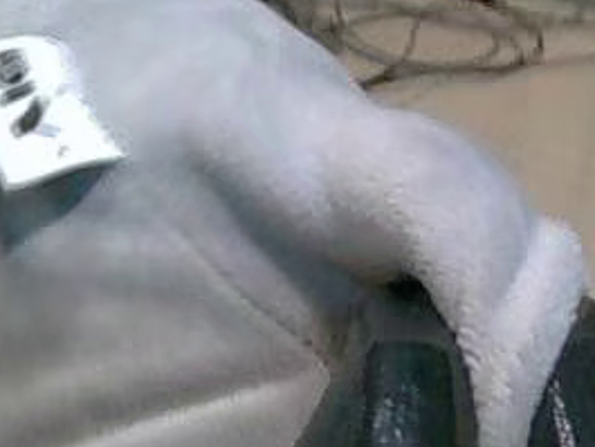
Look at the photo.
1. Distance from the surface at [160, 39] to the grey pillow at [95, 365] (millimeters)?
I get 61 mm.
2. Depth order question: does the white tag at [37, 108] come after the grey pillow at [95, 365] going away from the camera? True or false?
true
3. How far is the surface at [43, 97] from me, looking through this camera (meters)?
I'd say 0.14 m.
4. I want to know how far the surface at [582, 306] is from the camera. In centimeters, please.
About 8 cm from the camera.
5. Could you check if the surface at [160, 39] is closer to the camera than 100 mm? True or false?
false
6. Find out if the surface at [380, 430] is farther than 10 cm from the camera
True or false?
false
